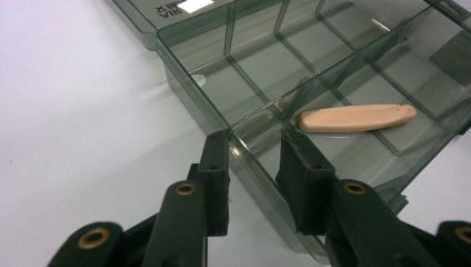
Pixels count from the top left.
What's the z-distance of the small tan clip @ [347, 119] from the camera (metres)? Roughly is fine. ~0.15 metres.
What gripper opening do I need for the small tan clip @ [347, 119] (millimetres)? ~17 millimetres.
